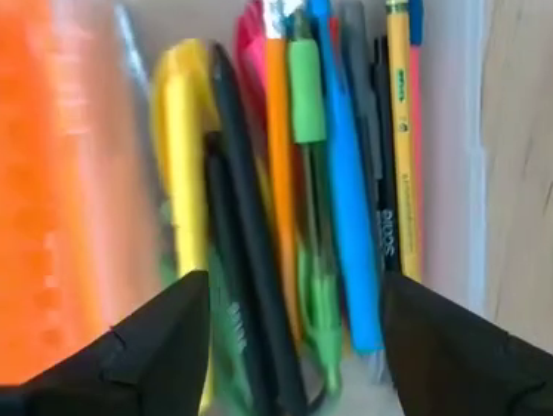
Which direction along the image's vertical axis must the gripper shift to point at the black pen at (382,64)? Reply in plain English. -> For pointing at the black pen at (382,64), the required shift in the wrist image is up.
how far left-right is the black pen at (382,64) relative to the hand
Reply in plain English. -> The left/right gap between the gripper fingers and the black pen at (382,64) measures 0.03 metres to the right.
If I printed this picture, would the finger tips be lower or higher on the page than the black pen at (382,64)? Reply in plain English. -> In the picture, the finger tips appear lower than the black pen at (382,64).
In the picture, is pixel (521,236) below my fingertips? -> No.
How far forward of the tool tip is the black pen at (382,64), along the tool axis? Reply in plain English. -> For the fingertips to be even with the black pen at (382,64), the arm must advance 0.08 metres.
